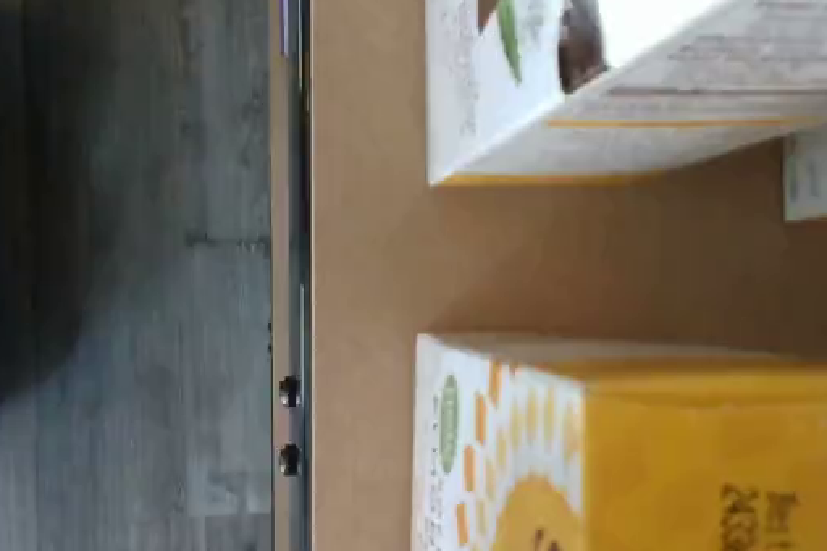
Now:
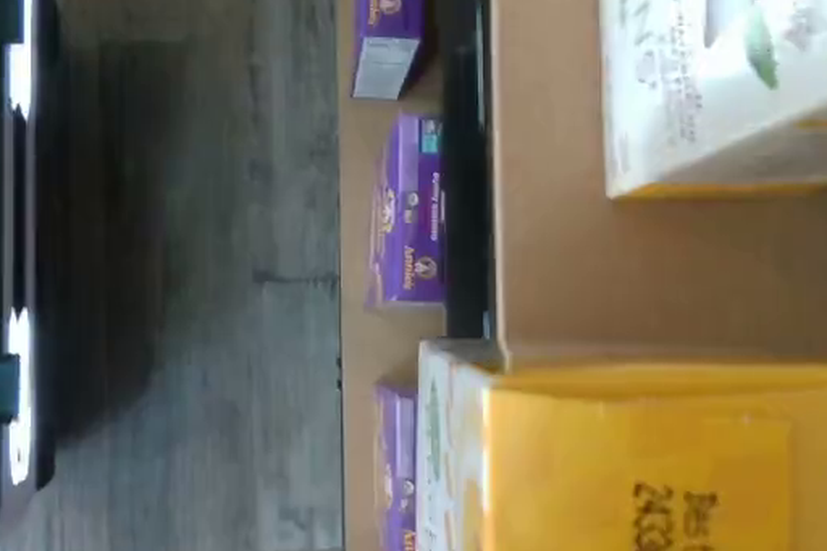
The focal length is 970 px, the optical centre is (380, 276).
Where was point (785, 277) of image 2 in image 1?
[615, 269]
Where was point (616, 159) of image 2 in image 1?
[432, 145]
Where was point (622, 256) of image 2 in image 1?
[444, 246]
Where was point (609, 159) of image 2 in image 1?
[429, 144]
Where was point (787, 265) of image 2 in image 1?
[617, 257]
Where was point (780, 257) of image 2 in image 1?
[611, 248]
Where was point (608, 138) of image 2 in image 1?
[428, 120]
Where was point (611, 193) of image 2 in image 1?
[431, 180]
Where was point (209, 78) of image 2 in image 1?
[137, 32]
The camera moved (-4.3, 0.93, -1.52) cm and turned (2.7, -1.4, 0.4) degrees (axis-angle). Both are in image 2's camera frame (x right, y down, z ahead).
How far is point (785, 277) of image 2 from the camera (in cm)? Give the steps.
Same point in image 1: (615, 269)
Lens distortion: small
Without the rotation = (615, 269) rotated by (-2.7, 1.4, -0.4) degrees = (641, 313)
Shift in x = 641 − 785 = -144 px
Pixels from centre = 641 − 380 = 261 px
Depth = (focal length × move right − pixels from centre × move ahead) / shift = (970 × (-4.3) − 261 × (-1.52)) / (-144) = (-4171 − (-396.72)) / (-144) = -3774.28 / (-144) = 26.2 cm
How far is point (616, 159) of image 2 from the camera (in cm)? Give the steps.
Same point in image 1: (432, 145)
Lens distortion: small
Without the rotation = (432, 145) rotated by (-2.7, 1.4, -0.4) degrees = (455, 191)
Shift in x = 455 − 616 = -161 px
Pixels from centre = 455 − 380 = 75 px
Depth = (focal length × move right − pixels from centre × move ahead) / shift = (970 × (-4.3) − 75 × (-1.52)) / (-161) = (-4171 − (-114)) / (-161) = -4057 / (-161) = 25.2 cm
